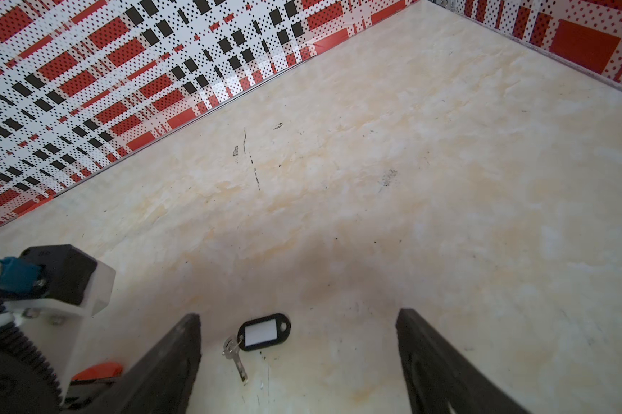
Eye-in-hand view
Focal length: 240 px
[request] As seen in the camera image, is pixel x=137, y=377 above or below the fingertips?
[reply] below
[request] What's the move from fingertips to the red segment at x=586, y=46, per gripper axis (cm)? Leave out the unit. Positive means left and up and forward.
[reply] (-33.2, 10.4, 25.2)
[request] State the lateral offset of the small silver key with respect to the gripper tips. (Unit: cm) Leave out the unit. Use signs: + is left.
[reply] 5.7
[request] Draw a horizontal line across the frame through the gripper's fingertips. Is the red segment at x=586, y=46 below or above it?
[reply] above
